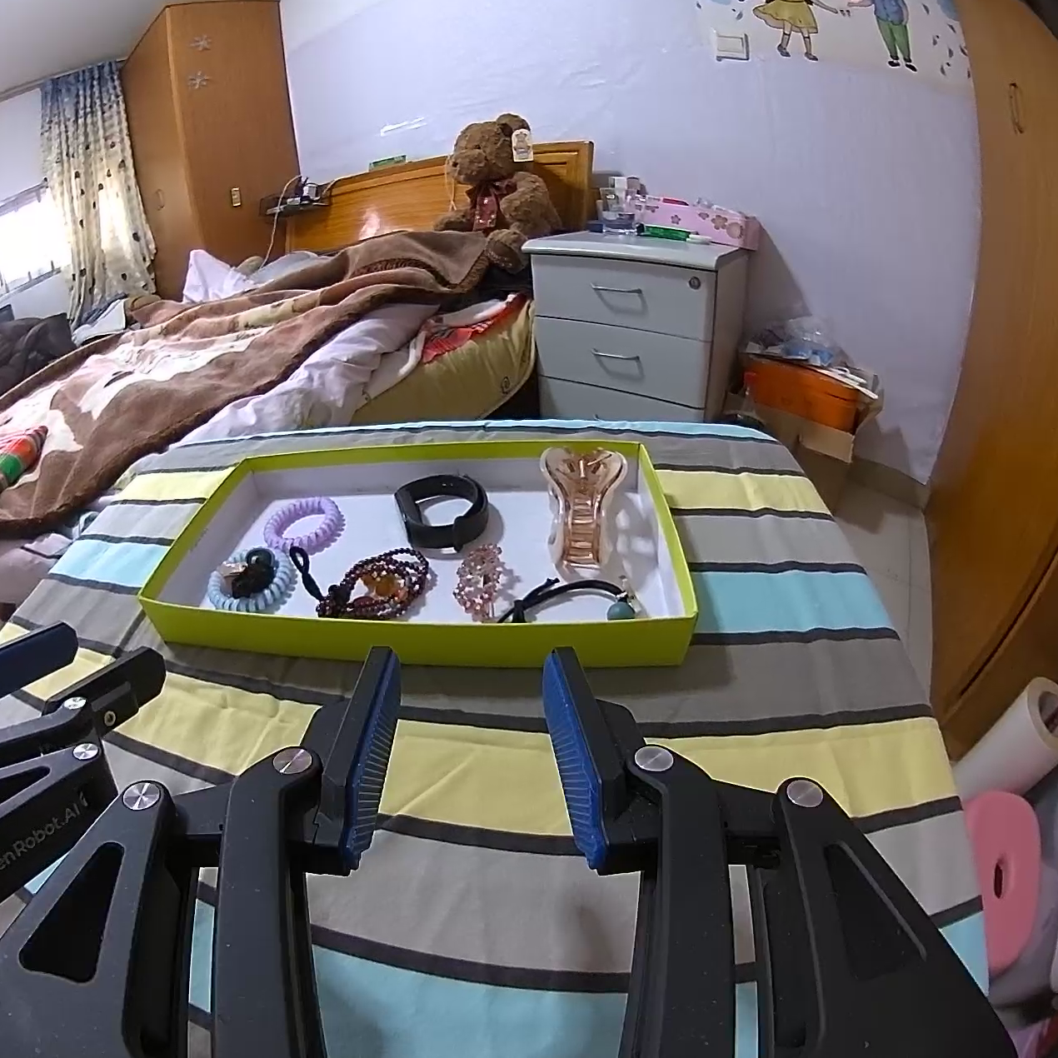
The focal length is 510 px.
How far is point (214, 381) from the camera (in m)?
0.807
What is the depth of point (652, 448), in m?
0.362
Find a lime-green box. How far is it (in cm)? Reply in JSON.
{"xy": [362, 481], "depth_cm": 34.5}
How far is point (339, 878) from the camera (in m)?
0.152
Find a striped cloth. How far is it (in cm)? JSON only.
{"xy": [473, 935], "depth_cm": 13.3}
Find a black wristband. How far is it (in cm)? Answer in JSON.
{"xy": [469, 526], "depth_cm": 28.4}
